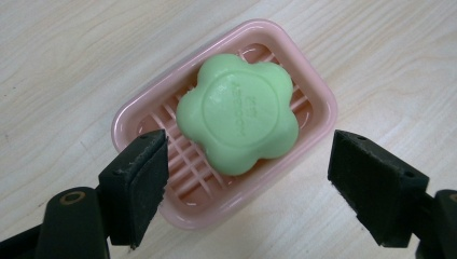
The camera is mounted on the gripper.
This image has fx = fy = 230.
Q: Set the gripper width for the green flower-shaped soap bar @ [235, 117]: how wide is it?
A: 5.8 cm
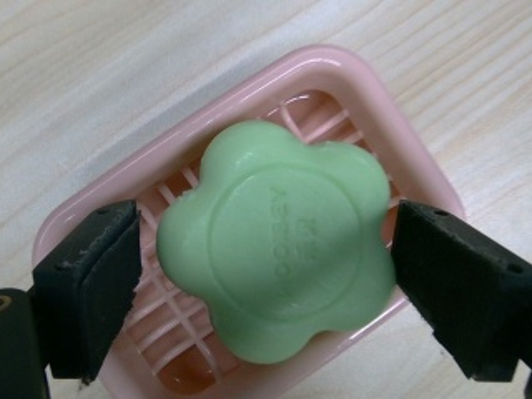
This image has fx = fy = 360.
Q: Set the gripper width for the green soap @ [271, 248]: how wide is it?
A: 5.2 cm
